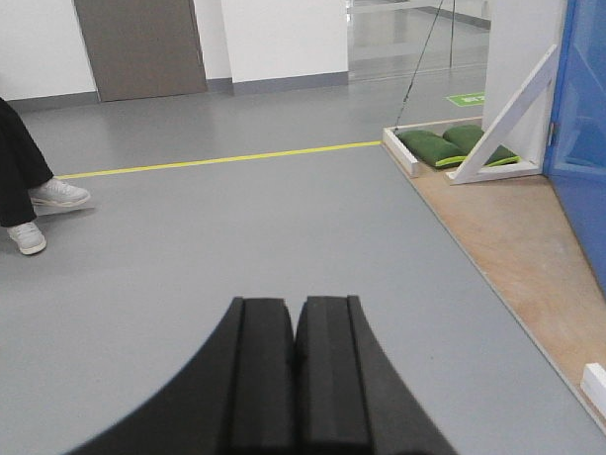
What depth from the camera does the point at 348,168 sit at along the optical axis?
94.52 inches

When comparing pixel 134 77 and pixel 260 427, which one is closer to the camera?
pixel 260 427

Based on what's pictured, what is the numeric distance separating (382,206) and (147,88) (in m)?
2.737

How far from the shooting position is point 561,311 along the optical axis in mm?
1380

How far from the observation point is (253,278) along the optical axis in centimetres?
166.2

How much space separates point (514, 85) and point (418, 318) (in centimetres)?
135.0

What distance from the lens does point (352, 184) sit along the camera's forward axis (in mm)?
2246

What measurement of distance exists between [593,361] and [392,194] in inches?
42.03

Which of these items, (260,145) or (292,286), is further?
(260,145)

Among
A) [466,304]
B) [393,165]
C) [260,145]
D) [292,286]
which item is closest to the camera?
[466,304]

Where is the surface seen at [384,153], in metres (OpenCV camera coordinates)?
(0.420, -0.384, 2.533)

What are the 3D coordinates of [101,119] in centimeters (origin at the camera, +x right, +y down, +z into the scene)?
(-148.0, -79.6, 355.2)

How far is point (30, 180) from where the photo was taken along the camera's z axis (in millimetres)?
2011

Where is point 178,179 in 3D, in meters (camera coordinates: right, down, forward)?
(-0.632, -0.244, 2.463)

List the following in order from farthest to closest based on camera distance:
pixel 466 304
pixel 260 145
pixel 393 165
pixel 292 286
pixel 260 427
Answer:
pixel 260 145 > pixel 393 165 > pixel 292 286 > pixel 466 304 > pixel 260 427

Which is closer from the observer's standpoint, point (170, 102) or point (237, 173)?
point (237, 173)

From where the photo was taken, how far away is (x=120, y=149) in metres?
2.932

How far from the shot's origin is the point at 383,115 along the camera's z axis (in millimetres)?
3100

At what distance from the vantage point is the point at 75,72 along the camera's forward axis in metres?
3.867

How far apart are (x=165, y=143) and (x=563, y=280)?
229.7 centimetres

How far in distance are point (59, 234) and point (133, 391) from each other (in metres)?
1.049

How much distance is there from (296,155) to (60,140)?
1.668m

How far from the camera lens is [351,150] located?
8.579 ft
